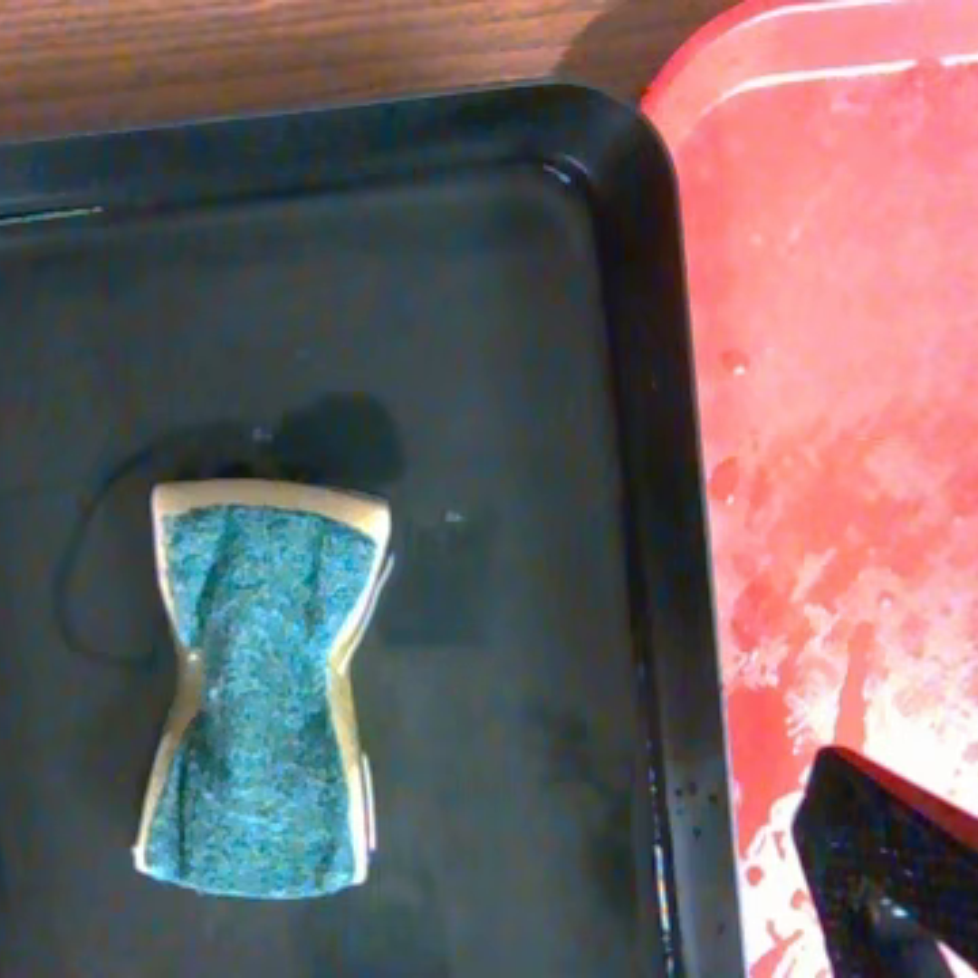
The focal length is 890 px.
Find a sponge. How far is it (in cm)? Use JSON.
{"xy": [256, 813], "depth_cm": 19.9}
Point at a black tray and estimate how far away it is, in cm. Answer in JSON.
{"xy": [349, 297], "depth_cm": 21.9}
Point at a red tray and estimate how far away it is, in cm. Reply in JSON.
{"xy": [957, 161], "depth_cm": 22.6}
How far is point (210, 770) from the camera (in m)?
0.199
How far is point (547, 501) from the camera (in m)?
0.224
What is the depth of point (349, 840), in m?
0.203
